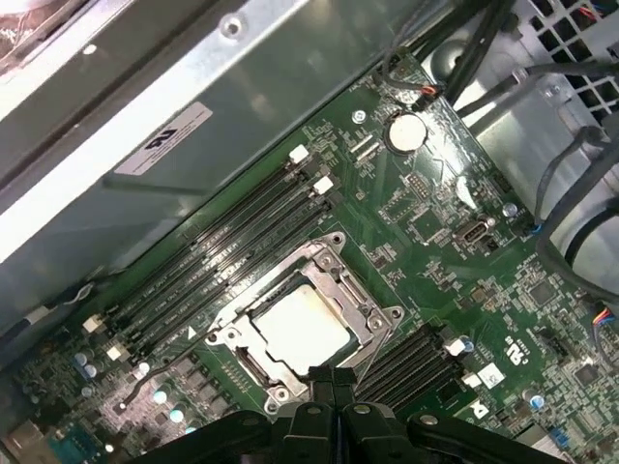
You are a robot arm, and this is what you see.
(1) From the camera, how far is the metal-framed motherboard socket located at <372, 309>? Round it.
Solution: Around 9 in.
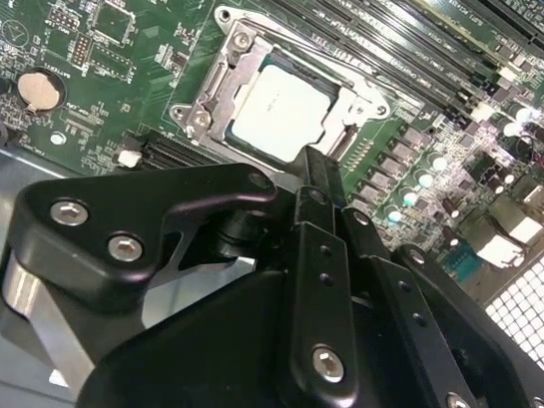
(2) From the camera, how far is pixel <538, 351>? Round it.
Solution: Around 8 in.
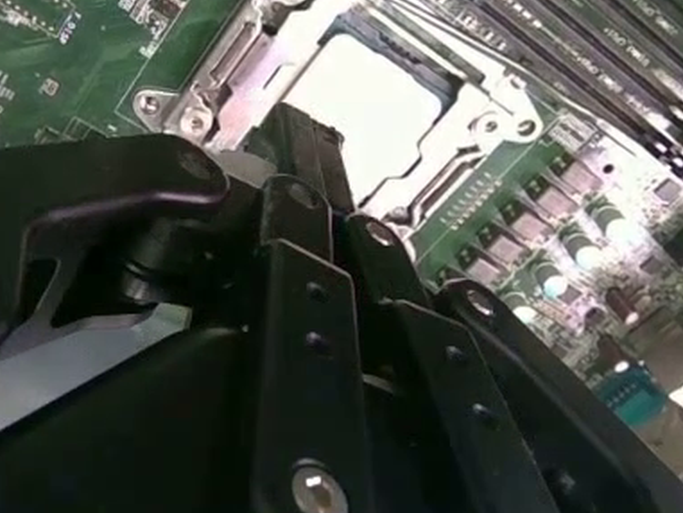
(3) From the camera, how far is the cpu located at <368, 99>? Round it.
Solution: Around 8 in.
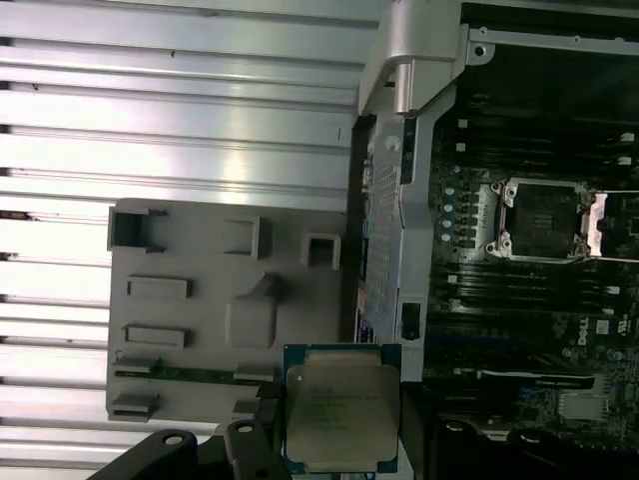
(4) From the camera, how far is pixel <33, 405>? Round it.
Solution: Around 15 in.
